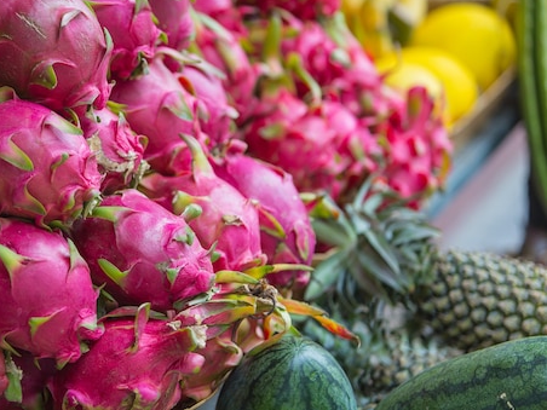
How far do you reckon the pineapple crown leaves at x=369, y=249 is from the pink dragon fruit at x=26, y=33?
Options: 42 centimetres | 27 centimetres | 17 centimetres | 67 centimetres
42 centimetres
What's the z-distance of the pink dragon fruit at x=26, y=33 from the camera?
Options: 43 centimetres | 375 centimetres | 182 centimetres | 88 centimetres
88 centimetres
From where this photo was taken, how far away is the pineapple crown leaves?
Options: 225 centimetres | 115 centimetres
115 centimetres
